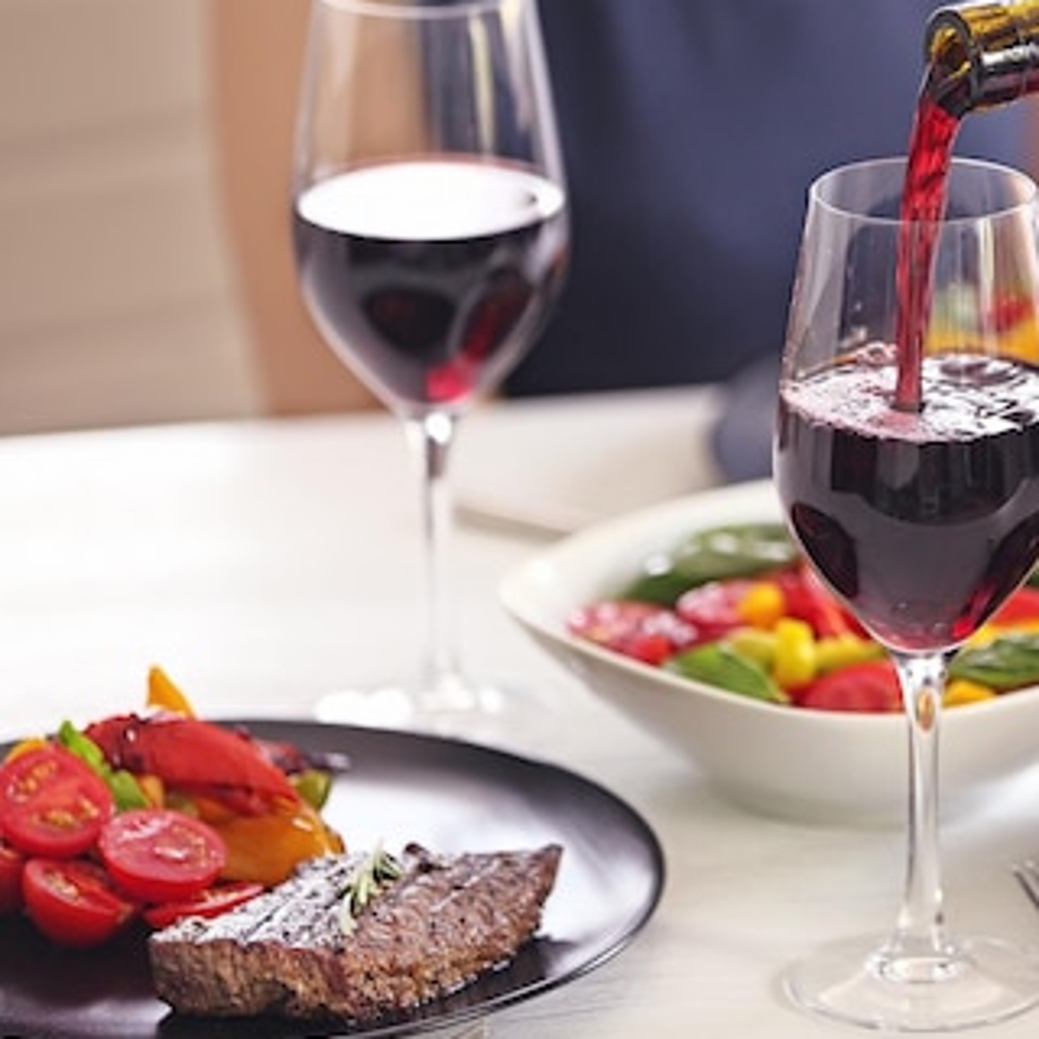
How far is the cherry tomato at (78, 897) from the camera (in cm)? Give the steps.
Edges: (24, 905), (135, 906)
True size ≈ 2.8 cm
Apparent size = √((135 − 24)² + (906 − 905)²) = 111 px
Focal length ≈ 5130 px
Depth = focal length × true size ÷ apparent size = 5130 × 2.8 ÷ 111 = 129.4 cm
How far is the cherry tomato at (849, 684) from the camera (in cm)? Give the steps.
Edges: (796, 699), (902, 698)
True size ≈ 2.9 cm
Apparent size = √((902 − 796)² + (699 − 698)²) = 106 px
Depth = focal length × true size ÷ apparent size = 5130 × 2.9 ÷ 106 = 140.3 cm
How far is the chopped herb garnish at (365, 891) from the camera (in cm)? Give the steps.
Edges: (397, 854), (336, 920)
True size ≈ 2.3 cm
Apparent size = √((397 − 336)² + (920 − 854)²) = 90 px
Depth = focal length × true size ÷ apparent size = 5130 × 2.3 ÷ 90 = 131.1 cm
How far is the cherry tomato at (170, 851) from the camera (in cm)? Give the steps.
Edges: (98, 853), (227, 853)
True size ≈ 3.3 cm
Apparent size = 227 − 98 = 129 px
Depth = focal length × true size ÷ apparent size = 5130 × 3.3 ÷ 129 = 131.2 cm
